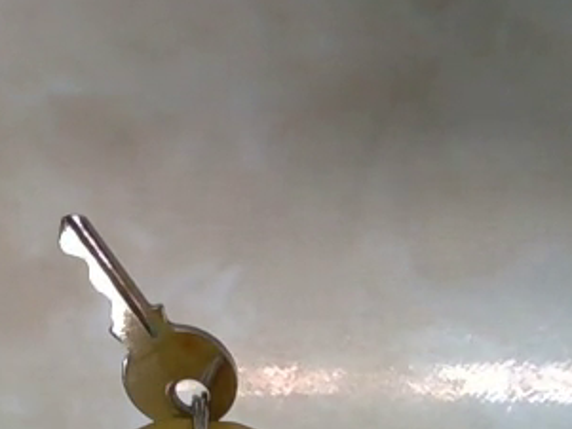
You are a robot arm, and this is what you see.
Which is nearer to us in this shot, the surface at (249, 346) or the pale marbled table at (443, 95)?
the pale marbled table at (443, 95)
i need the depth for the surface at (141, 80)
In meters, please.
0.155 meters
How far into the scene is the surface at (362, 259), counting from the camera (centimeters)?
15.3 centimeters
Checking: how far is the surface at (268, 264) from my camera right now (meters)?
0.158 meters
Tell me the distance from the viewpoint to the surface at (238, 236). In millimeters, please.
158 millimeters
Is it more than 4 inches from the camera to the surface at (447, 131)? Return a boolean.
true
